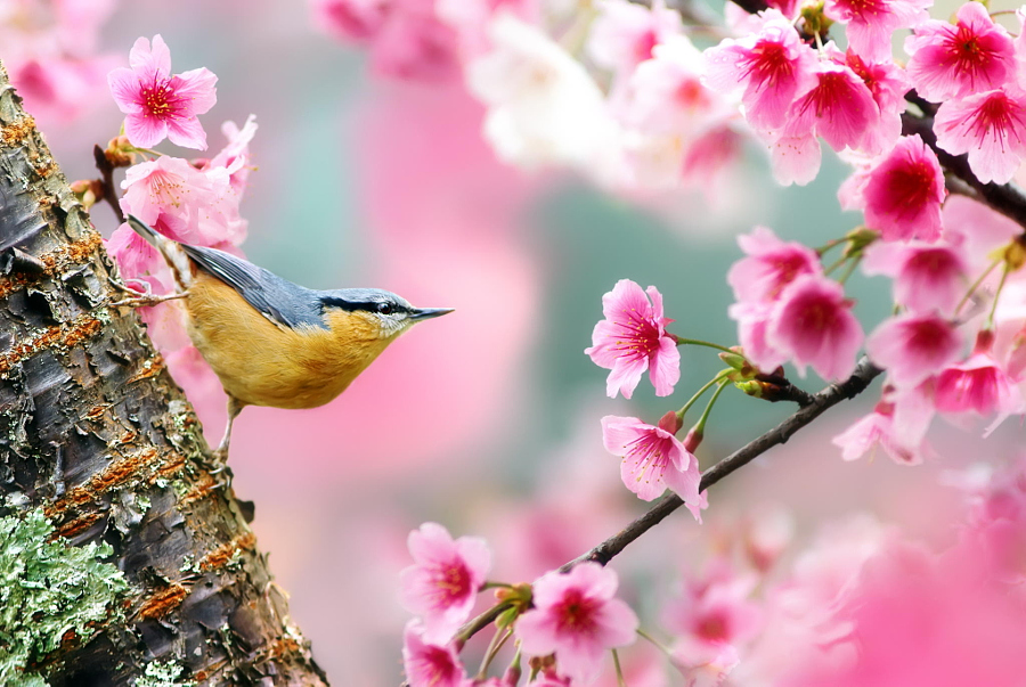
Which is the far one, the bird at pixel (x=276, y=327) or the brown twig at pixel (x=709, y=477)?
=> bird
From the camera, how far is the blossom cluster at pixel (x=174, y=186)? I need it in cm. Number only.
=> 44.3
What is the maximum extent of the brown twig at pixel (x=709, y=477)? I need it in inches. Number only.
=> 6.2
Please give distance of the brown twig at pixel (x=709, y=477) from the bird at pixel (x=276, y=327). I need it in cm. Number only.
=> 18.2
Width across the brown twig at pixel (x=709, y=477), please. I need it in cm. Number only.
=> 0.5
